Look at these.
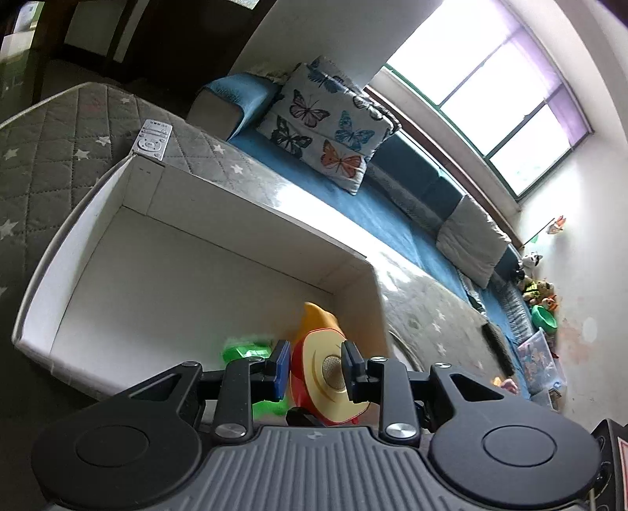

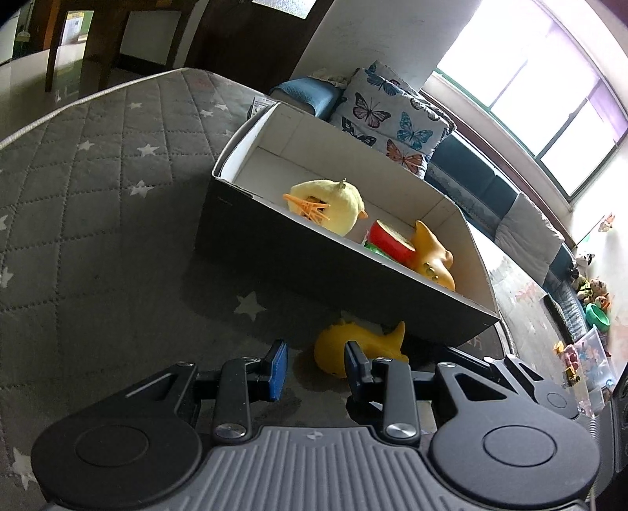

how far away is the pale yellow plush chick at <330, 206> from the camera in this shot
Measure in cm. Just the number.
24.2
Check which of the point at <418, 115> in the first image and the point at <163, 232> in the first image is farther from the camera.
point at <418, 115> in the first image
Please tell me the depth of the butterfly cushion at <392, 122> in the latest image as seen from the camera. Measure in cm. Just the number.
136.4
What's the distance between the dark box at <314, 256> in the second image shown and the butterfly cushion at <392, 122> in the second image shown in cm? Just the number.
147.5
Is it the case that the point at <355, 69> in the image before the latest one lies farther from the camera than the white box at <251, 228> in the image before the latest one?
Yep.
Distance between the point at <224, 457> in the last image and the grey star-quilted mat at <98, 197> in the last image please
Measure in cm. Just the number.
24.4
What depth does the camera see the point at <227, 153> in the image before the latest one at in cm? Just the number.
42.1
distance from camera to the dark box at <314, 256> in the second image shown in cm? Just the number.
19.6
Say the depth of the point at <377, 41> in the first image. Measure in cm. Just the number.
128.6
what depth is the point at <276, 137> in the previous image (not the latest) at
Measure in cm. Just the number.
129.3
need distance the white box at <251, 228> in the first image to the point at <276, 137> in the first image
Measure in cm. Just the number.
119.7
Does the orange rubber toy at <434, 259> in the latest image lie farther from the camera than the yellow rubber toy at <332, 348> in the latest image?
Yep.
